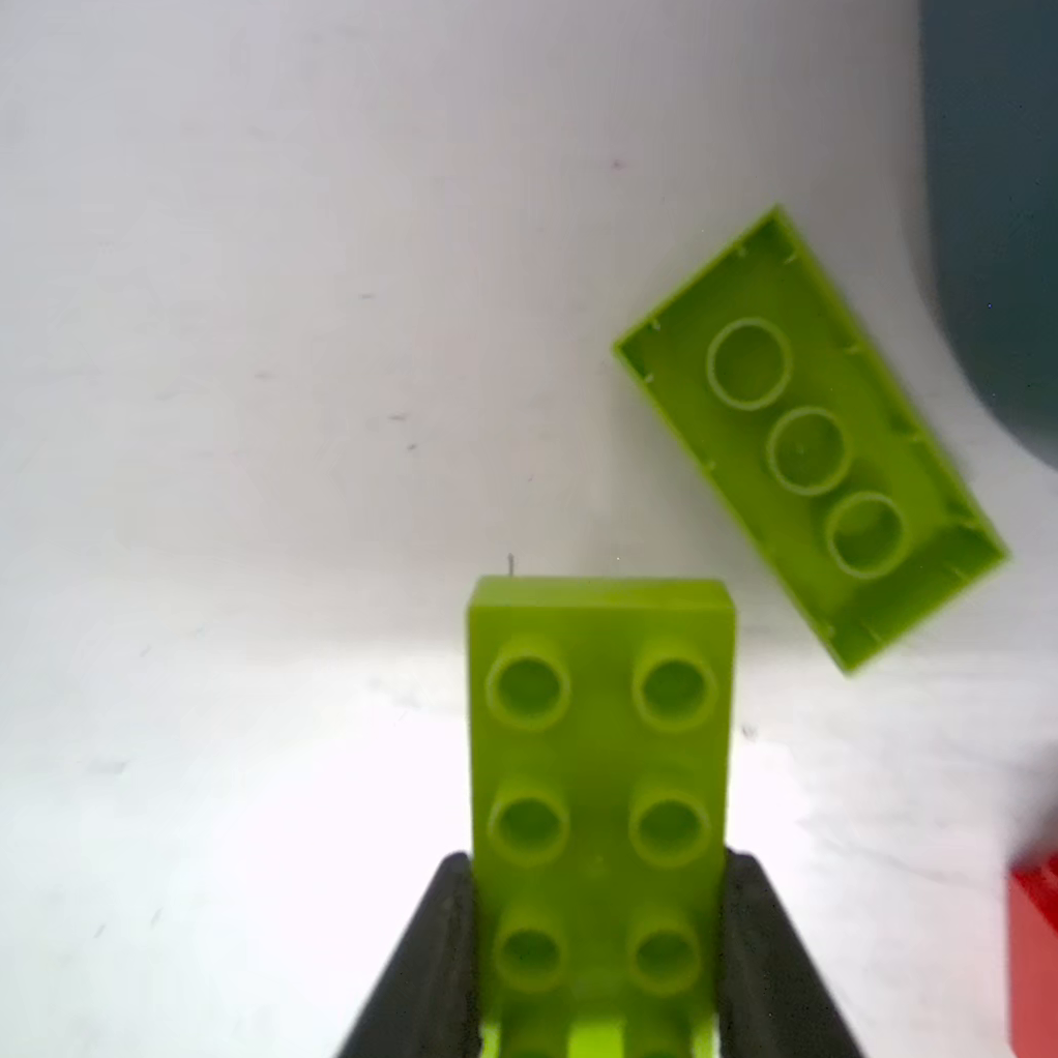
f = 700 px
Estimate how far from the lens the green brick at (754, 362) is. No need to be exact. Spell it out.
one hundred twelve millimetres
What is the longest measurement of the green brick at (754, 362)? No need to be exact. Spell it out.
sixty-four millimetres
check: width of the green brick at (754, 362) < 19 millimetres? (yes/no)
no
